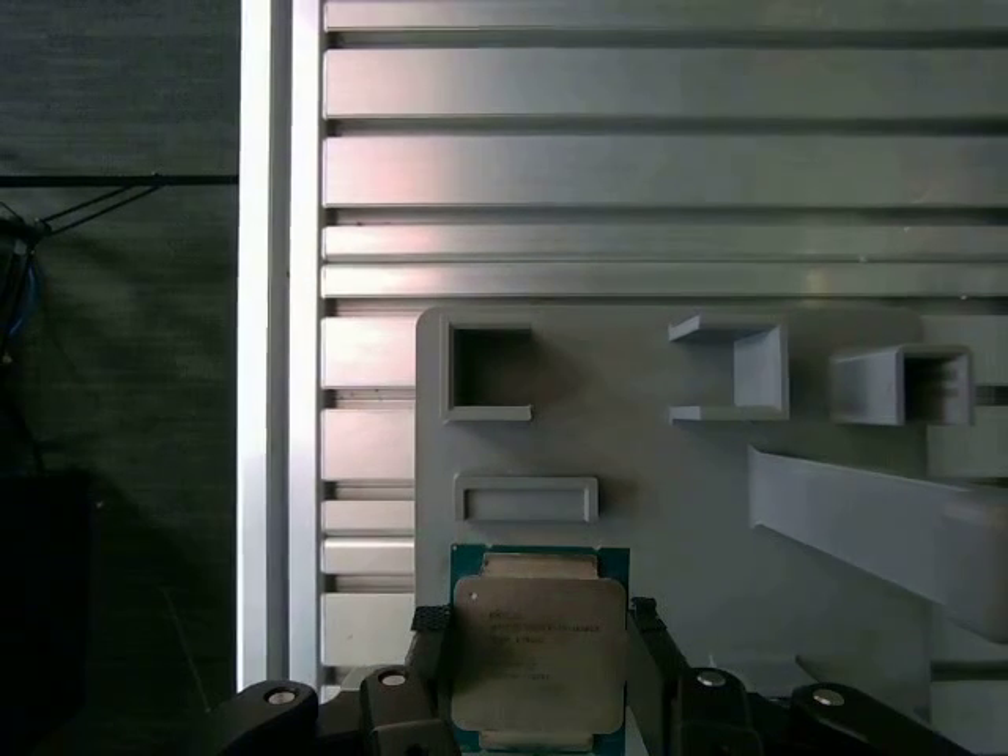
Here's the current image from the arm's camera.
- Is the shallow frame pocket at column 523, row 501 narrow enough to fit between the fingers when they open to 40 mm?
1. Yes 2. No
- 1. Yes
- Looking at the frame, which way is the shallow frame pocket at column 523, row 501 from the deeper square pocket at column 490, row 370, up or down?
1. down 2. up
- 1. down
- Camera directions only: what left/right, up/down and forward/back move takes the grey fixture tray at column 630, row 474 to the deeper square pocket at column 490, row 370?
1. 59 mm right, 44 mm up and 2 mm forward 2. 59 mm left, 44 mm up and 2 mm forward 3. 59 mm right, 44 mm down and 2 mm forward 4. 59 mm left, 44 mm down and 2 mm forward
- 2. 59 mm left, 44 mm up and 2 mm forward
